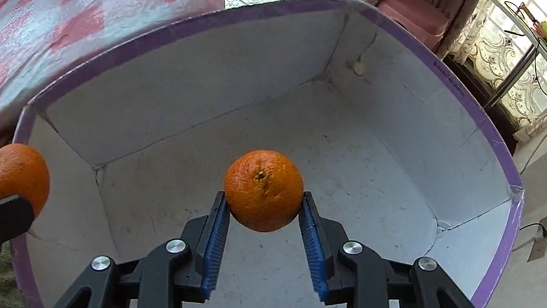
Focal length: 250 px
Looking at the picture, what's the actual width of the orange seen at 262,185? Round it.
3 cm

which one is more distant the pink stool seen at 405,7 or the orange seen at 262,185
The pink stool

